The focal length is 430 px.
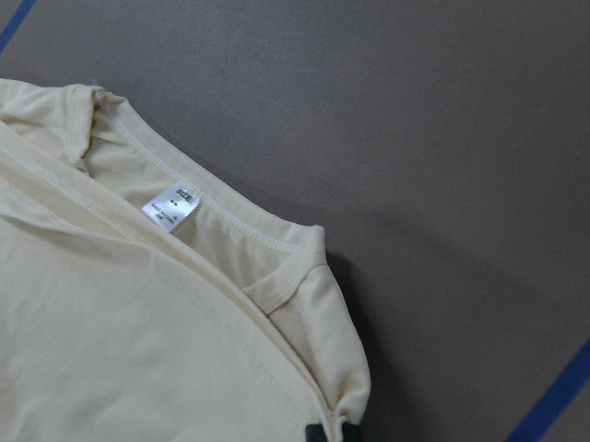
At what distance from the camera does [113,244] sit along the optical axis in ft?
0.751

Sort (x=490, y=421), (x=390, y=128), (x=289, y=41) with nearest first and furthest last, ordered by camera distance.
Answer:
(x=490, y=421) → (x=390, y=128) → (x=289, y=41)

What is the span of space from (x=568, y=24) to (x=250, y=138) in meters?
0.169

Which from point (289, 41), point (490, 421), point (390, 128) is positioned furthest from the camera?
point (289, 41)

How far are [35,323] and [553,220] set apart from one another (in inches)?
10.89

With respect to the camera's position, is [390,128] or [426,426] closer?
[426,426]

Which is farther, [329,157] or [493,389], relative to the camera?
[329,157]

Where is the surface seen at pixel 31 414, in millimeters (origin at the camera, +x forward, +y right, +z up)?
(231, -144, -107)

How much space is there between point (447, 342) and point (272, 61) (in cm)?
17.7

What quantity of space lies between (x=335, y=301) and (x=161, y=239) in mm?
97

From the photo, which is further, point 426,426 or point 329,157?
point 329,157

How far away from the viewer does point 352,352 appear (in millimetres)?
172

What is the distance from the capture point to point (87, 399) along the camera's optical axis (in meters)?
0.225

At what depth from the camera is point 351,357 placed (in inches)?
6.71

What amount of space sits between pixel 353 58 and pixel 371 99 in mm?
26

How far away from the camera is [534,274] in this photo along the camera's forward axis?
196 millimetres

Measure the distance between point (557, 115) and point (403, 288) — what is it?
110mm

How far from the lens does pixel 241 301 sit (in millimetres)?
202

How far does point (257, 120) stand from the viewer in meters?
0.242

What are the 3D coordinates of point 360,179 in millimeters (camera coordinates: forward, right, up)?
(222, 34, 21)

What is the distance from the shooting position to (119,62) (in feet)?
0.888

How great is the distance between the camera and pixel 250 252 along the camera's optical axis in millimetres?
218

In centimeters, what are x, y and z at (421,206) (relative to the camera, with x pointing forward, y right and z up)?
(21.3, 6.3, 0.6)
